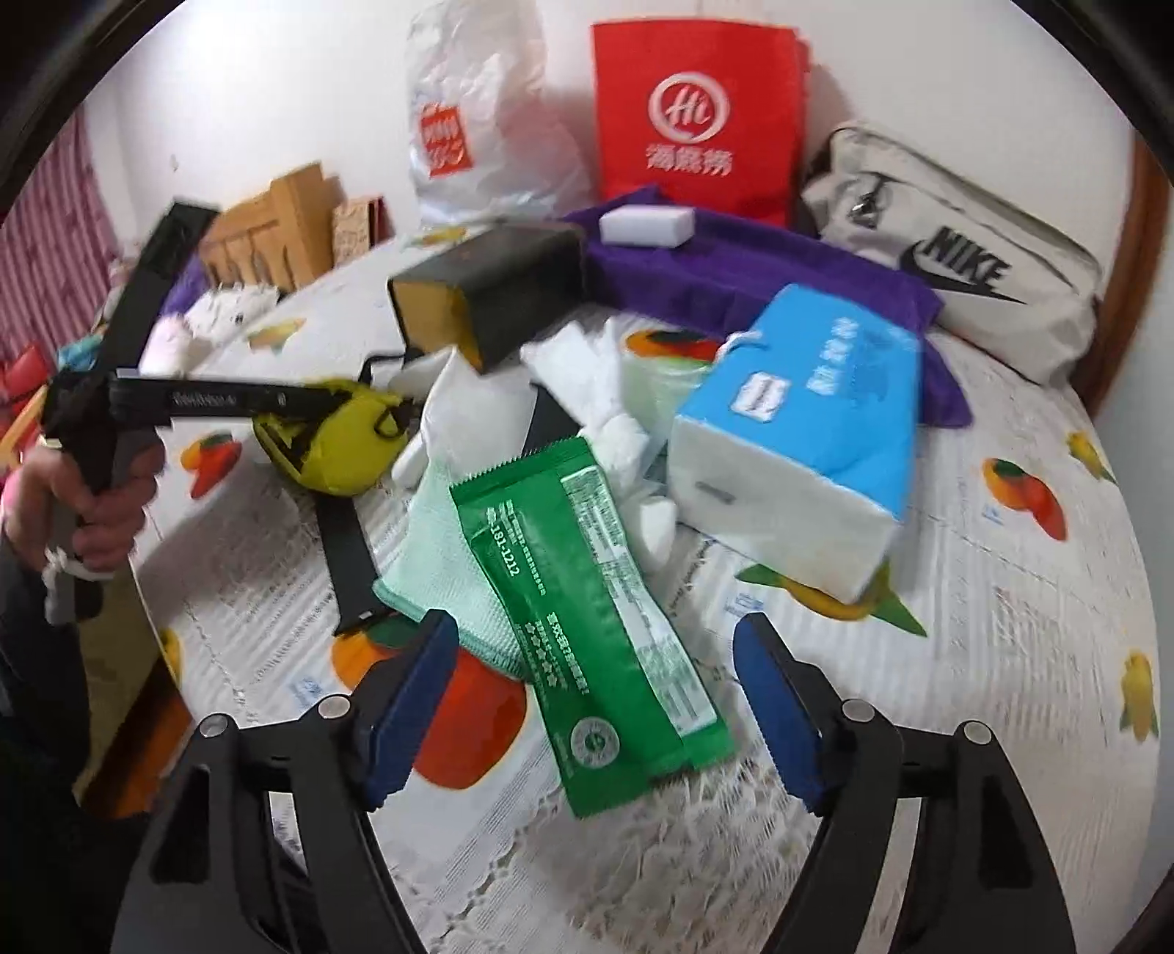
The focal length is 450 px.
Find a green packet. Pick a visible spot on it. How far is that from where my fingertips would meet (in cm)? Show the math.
Where the fingertips would meet: pixel (600, 623), depth ≈ 12.9 cm
Green packet: pixel (629, 713), depth ≈ 12.4 cm
Ahead = object depth - fingertip depth = 12.4 - 12.9 = -0.5 cm
Right of the fingertips ≈ 0.9 cm
Down from the fingertips ≈ 2.7 cm
Straight-line distance = √(ahead² + right² + down²) = √((-0.5)² + 0.9² + 2.7²) = 2.9 cm
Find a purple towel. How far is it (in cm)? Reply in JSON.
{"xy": [711, 286], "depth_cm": 26.4}
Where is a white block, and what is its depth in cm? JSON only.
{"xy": [654, 227], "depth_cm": 36.5}
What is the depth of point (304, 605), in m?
0.163
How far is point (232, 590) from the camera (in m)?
0.166
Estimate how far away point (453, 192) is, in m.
0.452
